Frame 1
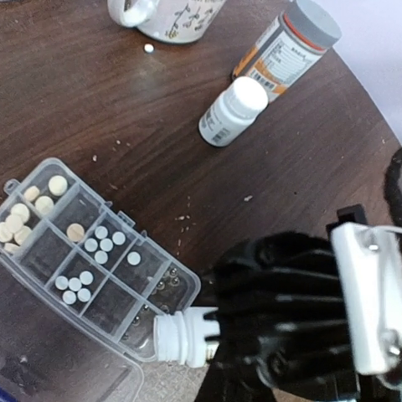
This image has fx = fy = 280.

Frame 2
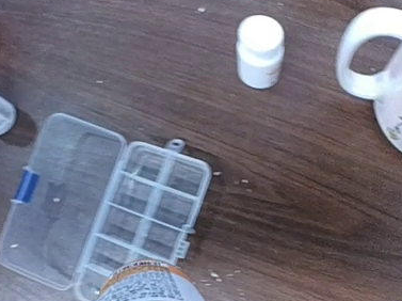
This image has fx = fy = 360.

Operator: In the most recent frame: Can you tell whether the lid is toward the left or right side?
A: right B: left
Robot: B
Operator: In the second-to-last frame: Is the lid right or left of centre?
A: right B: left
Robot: B
